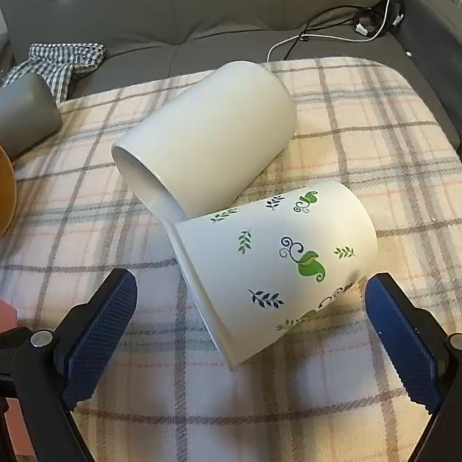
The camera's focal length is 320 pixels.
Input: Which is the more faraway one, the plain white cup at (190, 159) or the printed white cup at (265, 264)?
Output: the plain white cup
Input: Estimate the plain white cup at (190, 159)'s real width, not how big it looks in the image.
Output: 0.065 m
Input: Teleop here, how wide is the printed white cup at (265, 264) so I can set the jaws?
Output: 0.053 m
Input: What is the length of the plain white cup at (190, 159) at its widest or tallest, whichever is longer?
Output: 0.118 m
